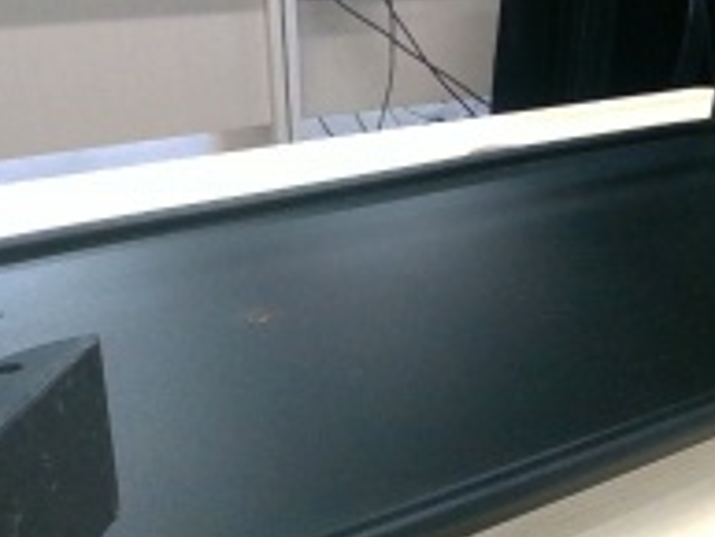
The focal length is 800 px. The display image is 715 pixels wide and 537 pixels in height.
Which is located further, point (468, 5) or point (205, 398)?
point (468, 5)

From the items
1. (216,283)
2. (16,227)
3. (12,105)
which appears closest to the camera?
(216,283)

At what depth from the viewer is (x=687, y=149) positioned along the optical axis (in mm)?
366

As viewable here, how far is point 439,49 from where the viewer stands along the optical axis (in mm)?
1659

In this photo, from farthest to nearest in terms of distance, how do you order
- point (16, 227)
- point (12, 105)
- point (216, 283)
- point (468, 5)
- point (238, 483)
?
point (468, 5) > point (12, 105) > point (16, 227) > point (216, 283) > point (238, 483)

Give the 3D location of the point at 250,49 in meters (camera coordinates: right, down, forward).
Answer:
(-0.192, -0.395, 1.485)

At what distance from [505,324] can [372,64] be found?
146.0 cm

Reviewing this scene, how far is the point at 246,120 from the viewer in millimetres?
1523

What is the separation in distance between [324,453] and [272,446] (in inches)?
0.47

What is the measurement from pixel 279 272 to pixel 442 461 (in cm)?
10.1

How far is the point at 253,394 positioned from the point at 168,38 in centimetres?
131.3

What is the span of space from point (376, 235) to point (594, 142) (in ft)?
0.449

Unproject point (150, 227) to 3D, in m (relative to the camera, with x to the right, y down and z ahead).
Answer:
(-0.070, -0.014, 0.278)

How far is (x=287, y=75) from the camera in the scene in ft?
4.976

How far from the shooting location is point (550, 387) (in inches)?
7.61

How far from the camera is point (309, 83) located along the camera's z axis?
158.9 cm

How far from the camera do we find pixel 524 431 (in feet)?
0.583

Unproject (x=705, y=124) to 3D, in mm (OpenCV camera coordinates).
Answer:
(170, -70, 384)

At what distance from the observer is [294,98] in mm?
1536

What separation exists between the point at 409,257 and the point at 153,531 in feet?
0.439

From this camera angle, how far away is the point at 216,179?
0.369 metres

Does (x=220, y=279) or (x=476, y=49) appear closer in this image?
(x=220, y=279)

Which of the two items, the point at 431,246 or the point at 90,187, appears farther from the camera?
the point at 90,187
